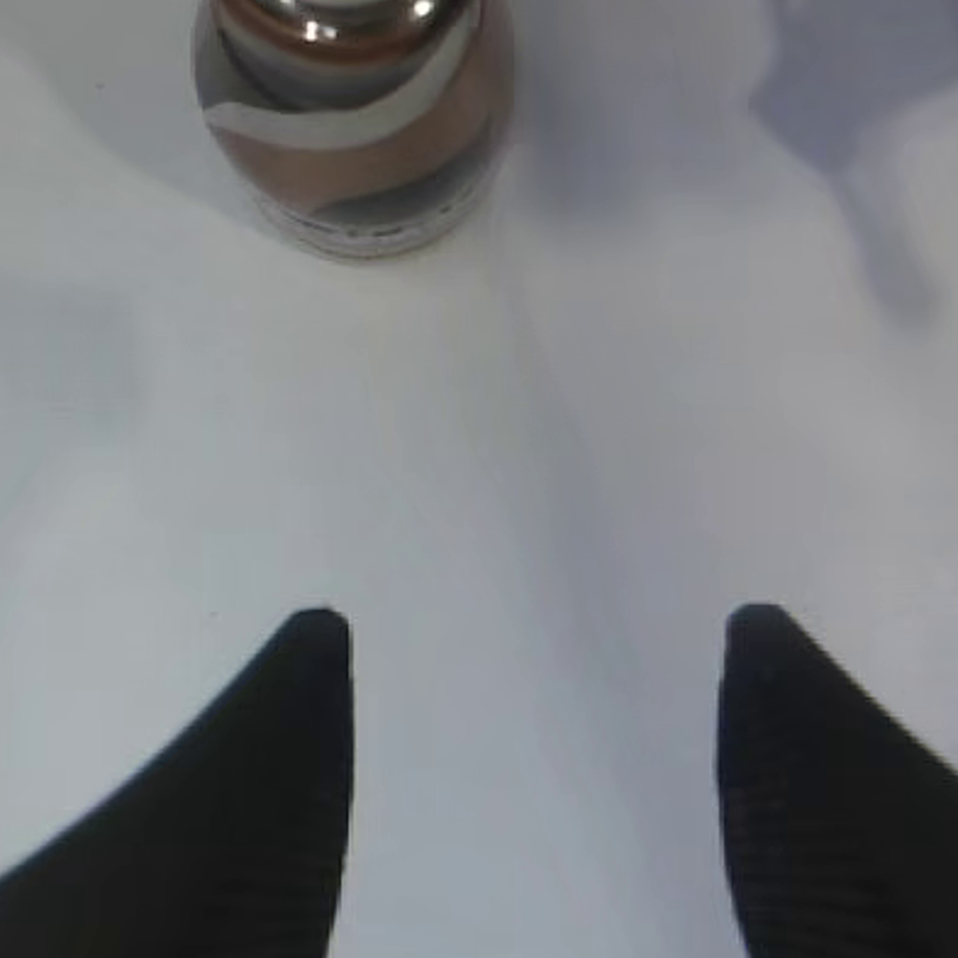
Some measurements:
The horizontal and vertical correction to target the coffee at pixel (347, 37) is 2 cm to the left and 6 cm up.
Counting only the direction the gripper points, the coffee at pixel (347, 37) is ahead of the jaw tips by 6 cm.
